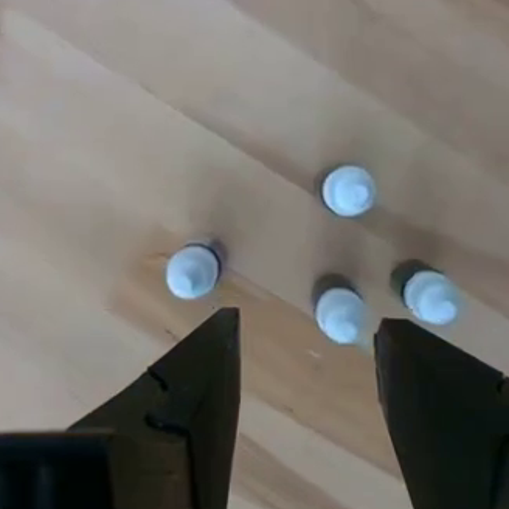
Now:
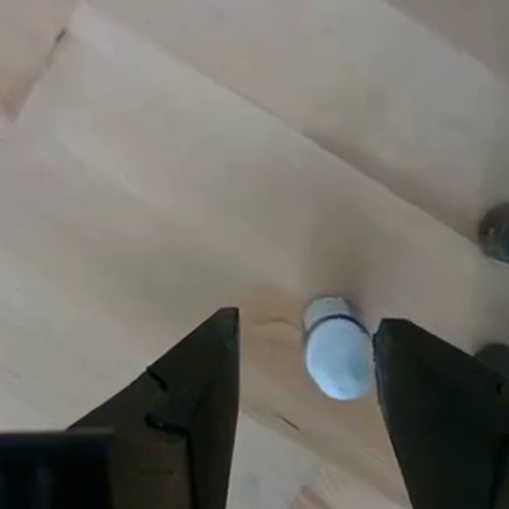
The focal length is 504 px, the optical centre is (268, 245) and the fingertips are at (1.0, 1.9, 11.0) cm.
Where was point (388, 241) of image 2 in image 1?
[248, 194]
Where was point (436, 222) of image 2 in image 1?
[283, 179]
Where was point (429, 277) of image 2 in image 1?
[279, 221]
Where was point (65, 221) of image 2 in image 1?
[0, 178]
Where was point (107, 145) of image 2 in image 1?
[31, 118]
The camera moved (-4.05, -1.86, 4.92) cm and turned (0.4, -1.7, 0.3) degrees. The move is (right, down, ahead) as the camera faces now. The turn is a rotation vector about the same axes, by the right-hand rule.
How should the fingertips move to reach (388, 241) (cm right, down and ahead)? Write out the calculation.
Same point in image 1: (248, 194)
Lens distortion: small
Without the rotation = (248, 194) rotated by (-0.4, 1.7, -0.3) degrees = (263, 198)
Shift in x = 263 − 388 = -125 px
Pixels from centre = 263 − 268 = -5 px
Depth = (focal length × move right − pixels from centre × move ahead) ÷ shift = (504 × (-4.05) − (-5) × 4.92) ÷ (-125) = (-2041.2 − (-24.6)) ÷ (-125) = -2016.6 ÷ (-125) = 16.1 cm
Right of the camera = (x − centre x) × depth ÷ focal length = (388 − 268) × 16.1 ÷ 504 = 3.8 cm
Down from the camera = (y − centre y) × depth ÷ focal length = (241 − 245) × 16.1 ÷ 504 = -0.1 cm
Offset = (right, down, depth) − fingertips = (3.8, -0.1, 16.1) − (1.0, 1.9, 11.0) = (2.8, -2.0, 5.1) cm
If I closed now, would that point be between the fingertips? no
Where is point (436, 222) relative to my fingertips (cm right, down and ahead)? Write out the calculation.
Same point in image 1: (283, 179)
Lens distortion: small
Without the rotation = (283, 179) rotated by (-0.4, 1.7, -0.3) degrees = (298, 182)
Shift in x = 298 − 436 = -138 px
Pixels from centre = 298 − 268 = 30 px
Depth = (focal length × move right − pixels from centre × move ahead) ÷ shift = (504 × (-4.05) − 30 × 4.92) ÷ (-138) = (-2041.2 − 147.6) ÷ (-138) = -2188.8 ÷ (-138) = 15.9 cm
Right of the camera = (x − centre x) × depth ÷ focal length = (436 − 268) × 15.9 ÷ 504 = 5.3 cm
Down from the camera = (y − centre y) × depth ÷ focal length = (222 − 245) × 15.9 ÷ 504 = -0.7 cm
Offset = (right, down, depth) − fingertips = (5.3, -0.7, 15.9) − (1.0, 1.9, 11.0) = (4.3, -2.6, 4.9) cm
If I closed now, would that point be between the fingertips? no
